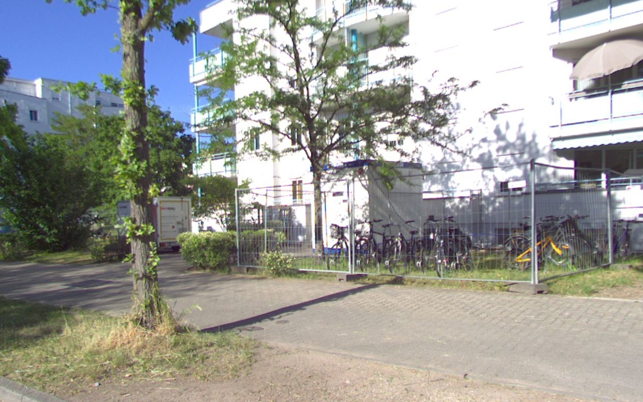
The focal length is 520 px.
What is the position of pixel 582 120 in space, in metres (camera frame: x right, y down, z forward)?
(7.68, -2.29, 16.05)

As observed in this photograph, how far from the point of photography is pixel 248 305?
8.30 metres

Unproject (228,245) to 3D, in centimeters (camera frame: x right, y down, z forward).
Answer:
(-225, 104, 1247)

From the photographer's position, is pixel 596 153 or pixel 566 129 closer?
pixel 566 129

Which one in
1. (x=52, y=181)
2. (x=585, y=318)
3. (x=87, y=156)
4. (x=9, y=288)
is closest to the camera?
(x=585, y=318)

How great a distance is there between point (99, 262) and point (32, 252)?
23.2 ft

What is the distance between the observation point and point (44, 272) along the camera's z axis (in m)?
15.0

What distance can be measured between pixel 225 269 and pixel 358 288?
5.11 meters

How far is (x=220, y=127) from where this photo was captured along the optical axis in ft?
37.7

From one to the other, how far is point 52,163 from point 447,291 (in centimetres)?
1779

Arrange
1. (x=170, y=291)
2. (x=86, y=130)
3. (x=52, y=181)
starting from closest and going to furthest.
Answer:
(x=170, y=291)
(x=52, y=181)
(x=86, y=130)

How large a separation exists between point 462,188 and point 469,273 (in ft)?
33.9

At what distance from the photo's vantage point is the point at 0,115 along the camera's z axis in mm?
15432

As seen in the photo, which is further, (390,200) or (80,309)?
(390,200)

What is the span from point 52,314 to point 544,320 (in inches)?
282

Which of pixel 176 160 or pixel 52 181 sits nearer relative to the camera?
pixel 52 181

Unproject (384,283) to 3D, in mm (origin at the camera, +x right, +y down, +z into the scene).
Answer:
(1175, 1516, 9873)

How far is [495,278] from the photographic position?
921 cm

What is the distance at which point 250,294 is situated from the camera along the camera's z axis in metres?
9.16

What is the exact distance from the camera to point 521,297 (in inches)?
301

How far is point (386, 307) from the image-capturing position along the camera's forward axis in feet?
24.5

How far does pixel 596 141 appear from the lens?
16.0 meters

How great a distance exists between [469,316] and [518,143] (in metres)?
12.5
